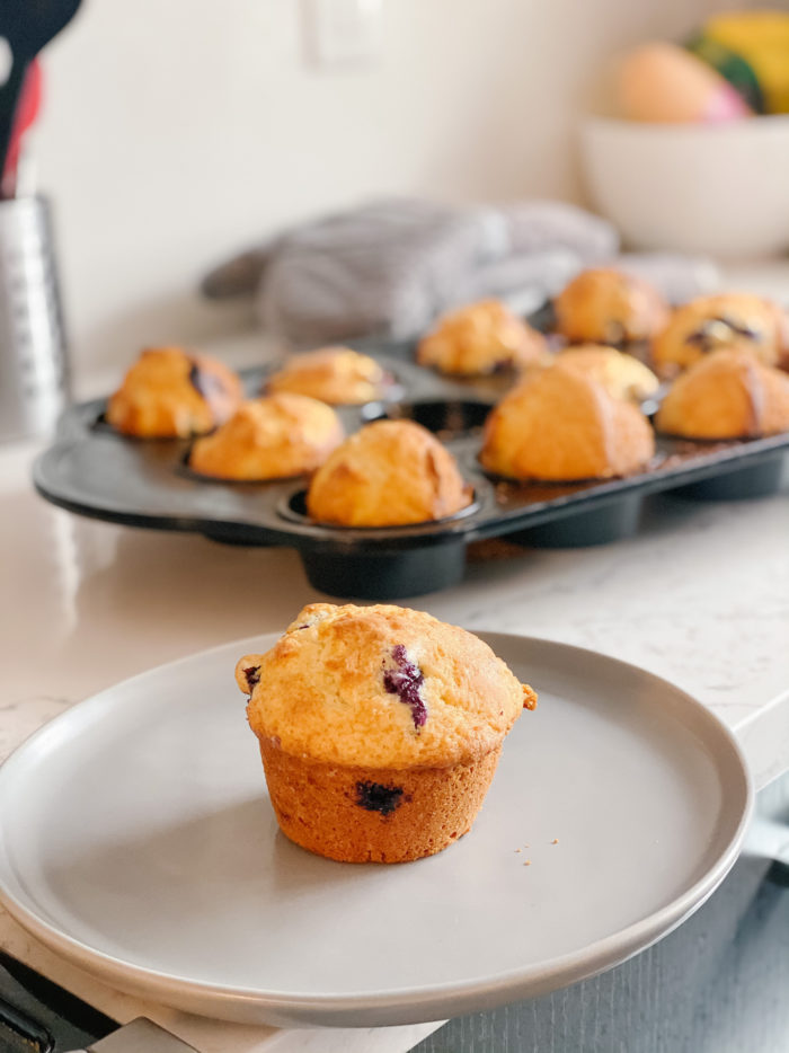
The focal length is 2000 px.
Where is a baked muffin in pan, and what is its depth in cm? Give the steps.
Pixel: (565, 430)
Edges: (486, 430), (653, 434)
Size in pixels = √((653 − 486)² + (434 − 430)²) = 167 px
Actual size ≈ 7.0 cm
Distance from the camera = focal length × actual size / size in pixels = 2000 × 7.0 / 167 = 83.8 cm
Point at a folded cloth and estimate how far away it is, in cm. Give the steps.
Pixel: (422, 266)
Edges: (202, 286), (699, 263)
Size in pixels = √((699 − 202)² + (286 − 263)²) = 498 px
Actual size ≈ 30.8 cm
Distance from the camera = focal length × actual size / size in pixels = 2000 × 30.8 / 498 = 123.7 cm
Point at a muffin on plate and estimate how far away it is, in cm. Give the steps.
Pixel: (378, 729)
Edges: (247, 714), (499, 743)
Size in pixels = √((499 − 247)² + (743 − 714)²) = 254 px
Actual size ≈ 7.9 cm
Distance from the camera = focal length × actual size / size in pixels = 2000 × 7.9 / 254 = 62.2 cm
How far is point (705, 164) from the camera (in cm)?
142.9
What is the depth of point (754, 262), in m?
1.533
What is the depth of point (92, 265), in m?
1.239
